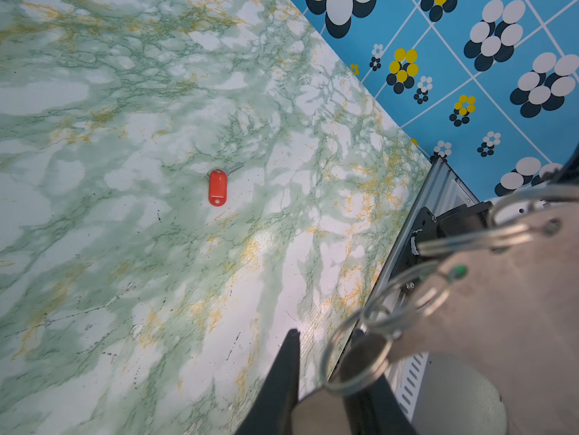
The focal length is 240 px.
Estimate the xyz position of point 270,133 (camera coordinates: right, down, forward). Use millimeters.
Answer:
(-30, -136, 416)

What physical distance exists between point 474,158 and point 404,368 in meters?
0.523

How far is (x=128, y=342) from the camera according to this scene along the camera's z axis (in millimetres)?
261

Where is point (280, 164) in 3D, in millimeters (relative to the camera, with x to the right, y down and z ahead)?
(-12, -83, 402)

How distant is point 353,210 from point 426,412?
11.88 inches

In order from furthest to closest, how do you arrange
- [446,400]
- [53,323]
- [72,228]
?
[446,400] > [72,228] > [53,323]

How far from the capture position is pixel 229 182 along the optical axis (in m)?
0.355

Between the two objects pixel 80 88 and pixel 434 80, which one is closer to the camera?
pixel 80 88

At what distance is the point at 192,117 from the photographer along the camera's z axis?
36.9 centimetres

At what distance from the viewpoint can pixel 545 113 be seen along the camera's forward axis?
436 millimetres

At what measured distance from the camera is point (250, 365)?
0.289 m

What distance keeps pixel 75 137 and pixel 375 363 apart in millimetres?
372

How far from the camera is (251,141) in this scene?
39.5cm

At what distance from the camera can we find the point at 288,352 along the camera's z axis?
81 mm

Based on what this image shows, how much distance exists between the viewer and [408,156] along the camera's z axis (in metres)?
0.563

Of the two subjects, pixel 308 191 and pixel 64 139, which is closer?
pixel 64 139

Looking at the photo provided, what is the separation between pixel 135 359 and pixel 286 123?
36.4 cm

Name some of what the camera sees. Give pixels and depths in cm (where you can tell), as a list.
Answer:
- red tag (218, 187): 33.8 cm
- plate (463, 399)
- green tag (459, 271)
